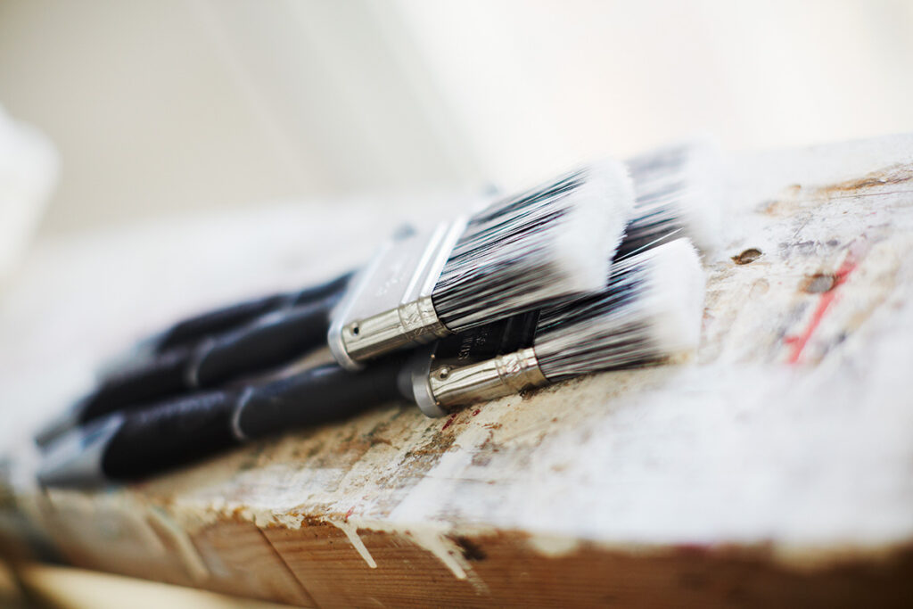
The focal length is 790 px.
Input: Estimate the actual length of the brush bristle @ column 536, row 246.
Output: 60mm
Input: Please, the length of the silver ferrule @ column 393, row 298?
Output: 52mm
